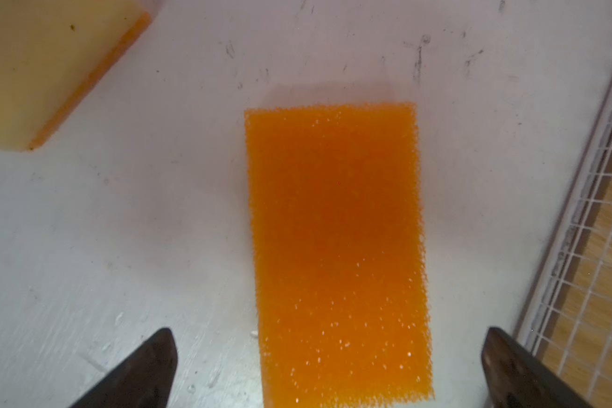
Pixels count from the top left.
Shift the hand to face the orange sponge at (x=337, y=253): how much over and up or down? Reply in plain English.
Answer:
Needs 0.2 inches right and 0.1 inches up to point at the orange sponge at (x=337, y=253).
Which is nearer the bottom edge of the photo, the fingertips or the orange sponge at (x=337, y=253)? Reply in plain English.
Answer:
The fingertips are nearer the bottom of the photo than the orange sponge at (x=337, y=253).
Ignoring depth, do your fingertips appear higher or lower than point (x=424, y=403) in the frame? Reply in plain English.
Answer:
In the frame, the fingertips appear higher than point (x=424, y=403).
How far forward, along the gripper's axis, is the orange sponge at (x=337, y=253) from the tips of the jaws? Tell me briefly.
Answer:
Estimated 1.5 inches.
